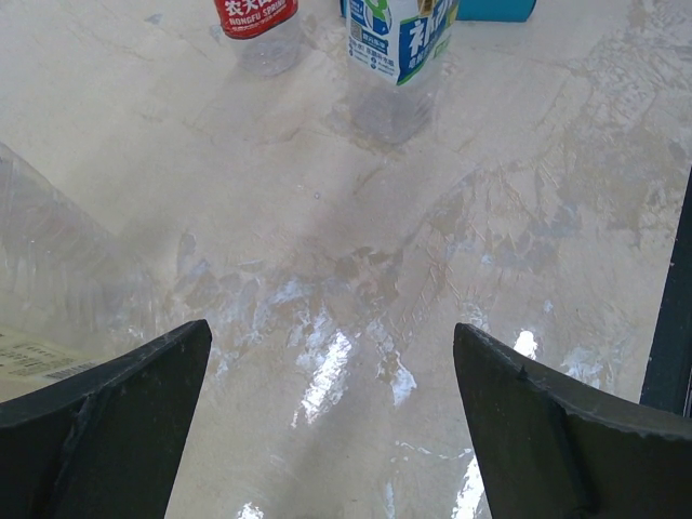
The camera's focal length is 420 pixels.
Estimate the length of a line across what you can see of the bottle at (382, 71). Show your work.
Real size ≈ 6.8 cm
Endpoints: (349, 71), (440, 71)
Size in the image = 440 - 349 = 91 px
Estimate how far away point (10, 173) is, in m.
0.174
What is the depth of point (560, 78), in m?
0.388
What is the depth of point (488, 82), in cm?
38.7
